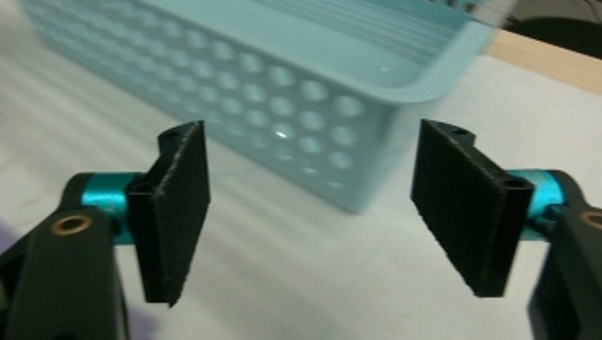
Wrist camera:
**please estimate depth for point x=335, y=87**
14.4 centimeters

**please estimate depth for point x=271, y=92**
16.7 centimeters

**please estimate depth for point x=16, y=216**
18.0 centimeters

